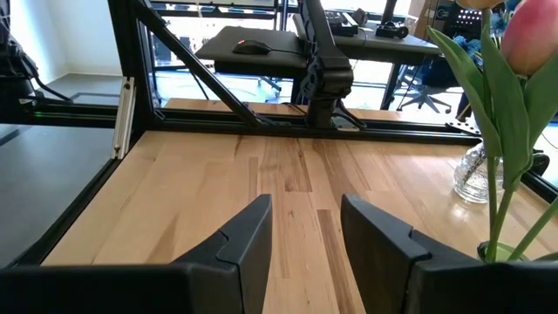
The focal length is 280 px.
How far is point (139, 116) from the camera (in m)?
0.551
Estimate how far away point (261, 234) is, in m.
0.079
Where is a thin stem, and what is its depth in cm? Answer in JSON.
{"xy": [508, 193], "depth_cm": 18.0}
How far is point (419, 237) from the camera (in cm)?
7.0
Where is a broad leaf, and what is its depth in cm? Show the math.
Position in the image: (467, 74)
Opposite edges: (446, 35), (501, 148)
Span in the image = √((501 − 446)² + (148 − 35)²) = 126 px
Actual span ≈ 7.9 cm
Depth = focal length × actual span / span in the image = 280 × 7.9 / 126 = 17.6 cm
